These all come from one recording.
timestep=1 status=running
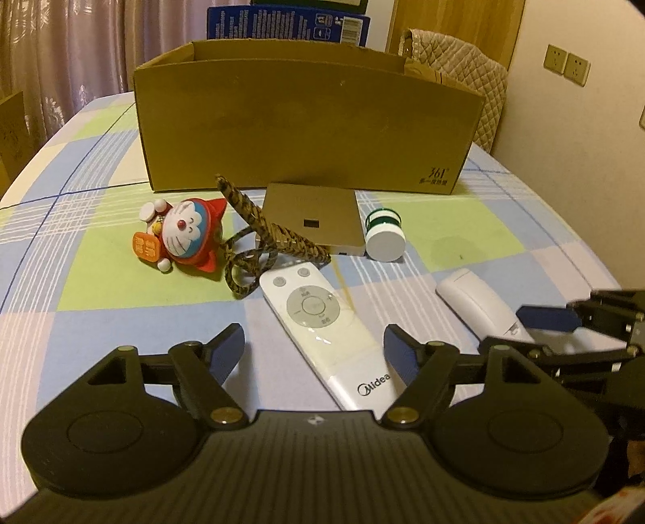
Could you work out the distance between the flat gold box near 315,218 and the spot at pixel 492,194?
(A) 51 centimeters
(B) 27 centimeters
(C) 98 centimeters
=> B
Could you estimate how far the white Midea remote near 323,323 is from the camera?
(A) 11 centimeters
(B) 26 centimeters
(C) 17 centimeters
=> C
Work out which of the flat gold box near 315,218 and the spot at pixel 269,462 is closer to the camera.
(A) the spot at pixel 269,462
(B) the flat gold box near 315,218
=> A
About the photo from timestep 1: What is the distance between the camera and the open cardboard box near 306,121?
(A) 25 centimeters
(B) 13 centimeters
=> A
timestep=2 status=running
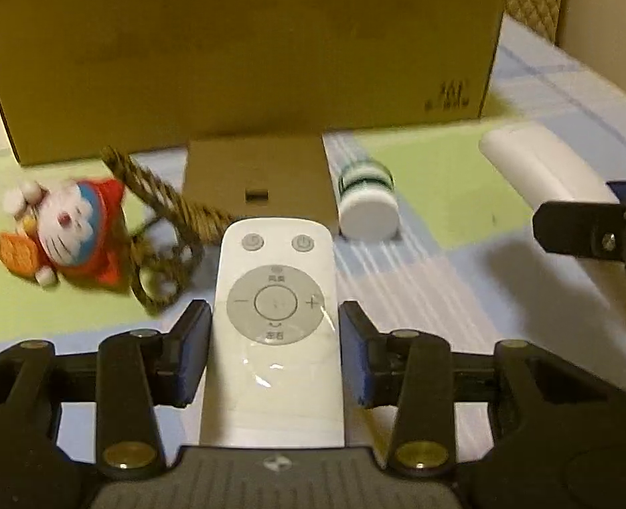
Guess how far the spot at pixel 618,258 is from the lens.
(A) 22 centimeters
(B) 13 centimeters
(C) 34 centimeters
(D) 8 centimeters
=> B
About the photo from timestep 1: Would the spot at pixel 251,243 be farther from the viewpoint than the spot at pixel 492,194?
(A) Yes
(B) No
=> B
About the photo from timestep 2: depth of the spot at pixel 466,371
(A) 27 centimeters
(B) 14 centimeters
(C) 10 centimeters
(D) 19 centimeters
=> C
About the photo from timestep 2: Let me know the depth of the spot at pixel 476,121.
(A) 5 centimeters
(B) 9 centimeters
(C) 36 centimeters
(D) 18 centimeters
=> C
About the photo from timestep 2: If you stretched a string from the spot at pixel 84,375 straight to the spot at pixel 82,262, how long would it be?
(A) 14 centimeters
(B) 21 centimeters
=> A
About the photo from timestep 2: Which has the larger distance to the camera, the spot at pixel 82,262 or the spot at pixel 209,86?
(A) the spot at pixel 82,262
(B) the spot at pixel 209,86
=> B
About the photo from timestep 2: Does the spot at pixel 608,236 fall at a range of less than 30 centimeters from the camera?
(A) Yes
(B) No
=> A
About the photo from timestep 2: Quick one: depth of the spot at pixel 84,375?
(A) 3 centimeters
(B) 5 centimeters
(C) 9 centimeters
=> C
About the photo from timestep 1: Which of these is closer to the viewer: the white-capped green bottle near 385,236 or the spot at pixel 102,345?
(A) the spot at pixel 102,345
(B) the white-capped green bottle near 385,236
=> A
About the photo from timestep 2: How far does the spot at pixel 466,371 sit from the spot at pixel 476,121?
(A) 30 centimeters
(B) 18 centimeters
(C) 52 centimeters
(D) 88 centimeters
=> A
